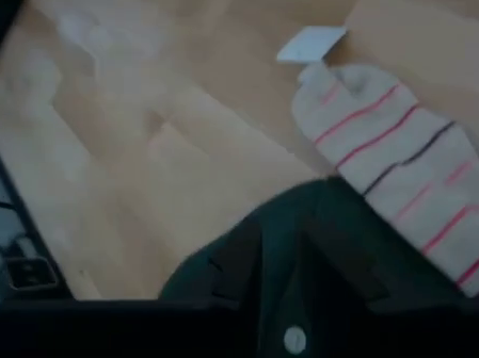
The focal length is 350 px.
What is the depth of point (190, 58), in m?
0.338
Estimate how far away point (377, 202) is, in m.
0.189
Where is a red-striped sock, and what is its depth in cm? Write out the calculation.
Pixel: (413, 189)
Opposite edges: (378, 214), (463, 130)
Apparent size = √((463 - 378)² + (214 - 130)²) = 120 px
Physical size ≈ 6.9 cm
Distance = focal length × physical size / apparent size = 350 × 6.9 / 120 = 20.1 cm
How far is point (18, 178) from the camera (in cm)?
47.2
